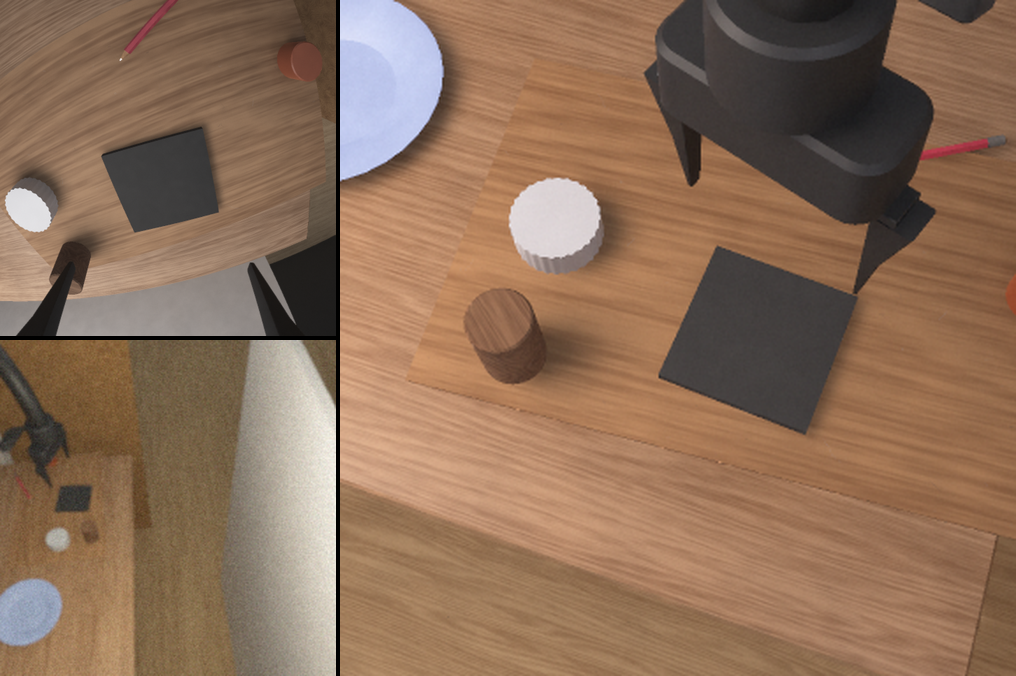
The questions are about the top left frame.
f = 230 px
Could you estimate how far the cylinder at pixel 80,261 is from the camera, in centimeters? 24.1 centimeters.
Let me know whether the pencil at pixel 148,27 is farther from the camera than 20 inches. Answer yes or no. No.
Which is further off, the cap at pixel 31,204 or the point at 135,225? The point at 135,225.
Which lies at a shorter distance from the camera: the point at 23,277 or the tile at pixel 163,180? The tile at pixel 163,180.
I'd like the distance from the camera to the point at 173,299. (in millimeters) 633 millimeters.
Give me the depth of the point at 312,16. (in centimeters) 46.2 centimeters.
